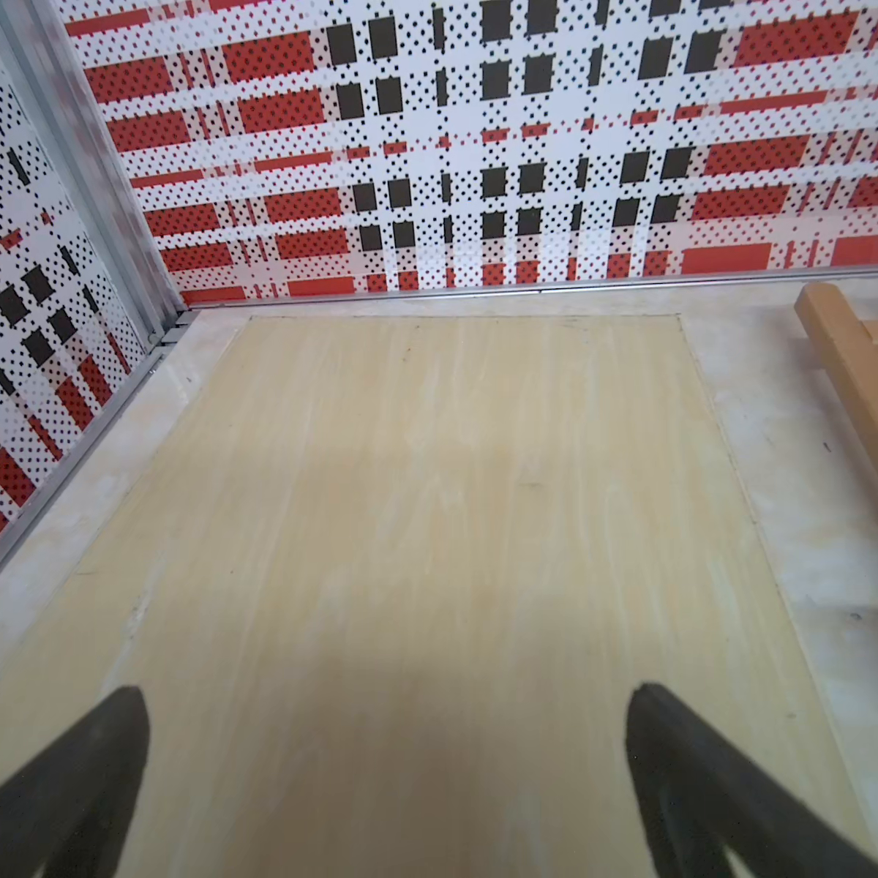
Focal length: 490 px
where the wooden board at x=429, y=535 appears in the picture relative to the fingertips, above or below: Above.
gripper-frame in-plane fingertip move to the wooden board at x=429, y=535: 21 mm to the right / 54 mm down.
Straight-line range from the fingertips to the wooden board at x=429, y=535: 135 mm.
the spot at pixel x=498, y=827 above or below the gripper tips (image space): Below.
